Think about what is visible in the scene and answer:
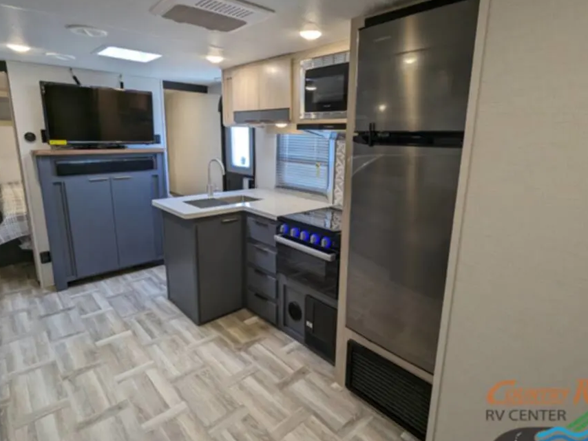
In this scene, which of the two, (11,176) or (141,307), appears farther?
(11,176)

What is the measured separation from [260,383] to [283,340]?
0.46 m

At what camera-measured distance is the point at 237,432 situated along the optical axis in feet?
5.86

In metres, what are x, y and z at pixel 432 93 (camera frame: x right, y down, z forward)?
(0.58, -0.54, 1.33)

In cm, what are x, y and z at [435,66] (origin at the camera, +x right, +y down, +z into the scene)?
(59, -64, 130)

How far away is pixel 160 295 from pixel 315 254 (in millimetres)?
1895

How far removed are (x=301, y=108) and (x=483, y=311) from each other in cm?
182

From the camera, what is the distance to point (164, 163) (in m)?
3.66

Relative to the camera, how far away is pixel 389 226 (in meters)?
1.57

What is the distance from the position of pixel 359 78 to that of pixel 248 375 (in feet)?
6.33

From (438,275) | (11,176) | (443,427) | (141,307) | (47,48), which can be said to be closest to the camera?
(443,427)

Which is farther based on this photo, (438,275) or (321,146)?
(321,146)

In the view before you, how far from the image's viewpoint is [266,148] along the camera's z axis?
3393 mm

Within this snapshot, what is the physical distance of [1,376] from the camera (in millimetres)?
2197

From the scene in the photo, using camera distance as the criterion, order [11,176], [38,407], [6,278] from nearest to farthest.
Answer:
[38,407] < [6,278] < [11,176]

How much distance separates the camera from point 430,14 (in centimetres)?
128

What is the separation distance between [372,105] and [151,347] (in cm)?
226

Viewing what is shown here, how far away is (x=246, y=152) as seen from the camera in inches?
148

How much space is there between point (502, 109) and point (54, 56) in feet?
11.0

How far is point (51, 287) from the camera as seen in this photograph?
3376 mm

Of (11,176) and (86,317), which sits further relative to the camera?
(11,176)

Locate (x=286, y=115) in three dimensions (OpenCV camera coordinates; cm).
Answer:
(-5, -81, 248)

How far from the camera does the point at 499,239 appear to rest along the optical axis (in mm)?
931
